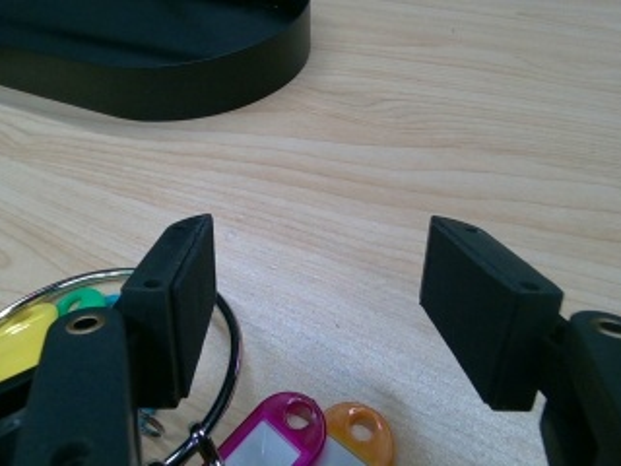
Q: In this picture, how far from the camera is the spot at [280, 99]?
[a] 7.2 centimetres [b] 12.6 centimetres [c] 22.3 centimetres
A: c
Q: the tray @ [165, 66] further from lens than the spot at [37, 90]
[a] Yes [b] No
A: b
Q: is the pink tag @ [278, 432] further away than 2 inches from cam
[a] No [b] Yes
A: b
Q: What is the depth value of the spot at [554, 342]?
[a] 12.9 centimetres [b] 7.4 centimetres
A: b
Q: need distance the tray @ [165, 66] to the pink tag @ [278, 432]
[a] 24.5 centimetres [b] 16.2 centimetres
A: b
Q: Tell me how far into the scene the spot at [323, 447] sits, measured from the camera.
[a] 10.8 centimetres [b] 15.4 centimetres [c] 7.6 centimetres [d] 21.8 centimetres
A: a
